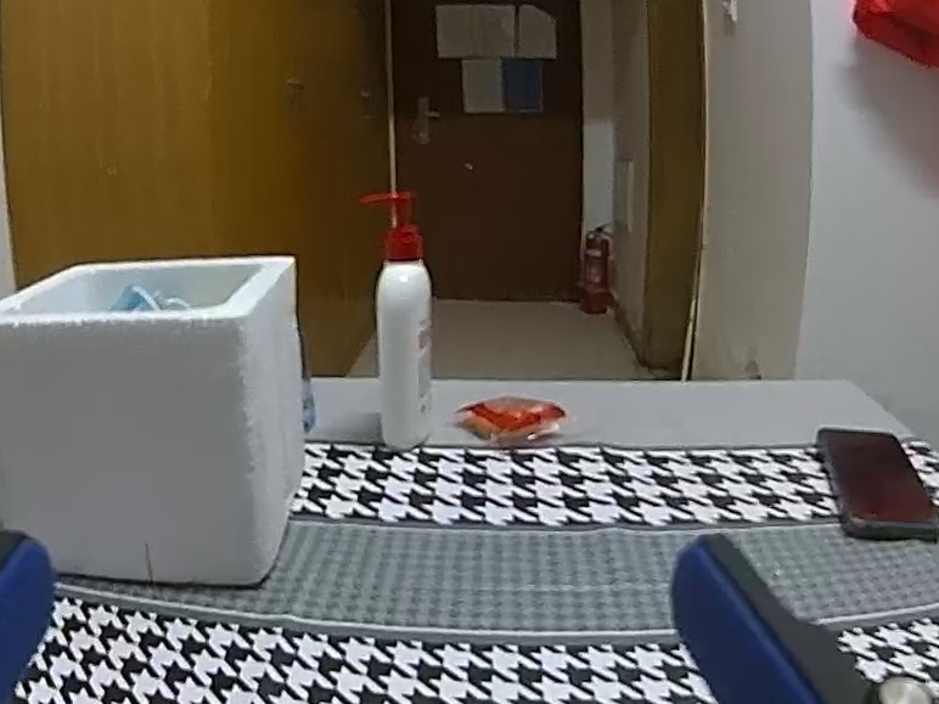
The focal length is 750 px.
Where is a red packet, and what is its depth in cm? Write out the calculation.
Position in the image: (512, 417)
Endpoints: (459, 422), (563, 422)
Apparent size = 563 - 459 = 104 px
Actual size ≈ 8.9 cm
Depth = focal length × actual size / apparent size = 750 × 8.9 / 104 = 64.2 cm
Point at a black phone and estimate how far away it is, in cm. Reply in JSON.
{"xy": [877, 480], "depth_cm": 44.6}
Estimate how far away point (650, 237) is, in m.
2.88
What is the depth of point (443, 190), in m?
4.09
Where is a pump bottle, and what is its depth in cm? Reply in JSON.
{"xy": [405, 350], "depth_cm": 57.1}
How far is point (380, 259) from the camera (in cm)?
379.5
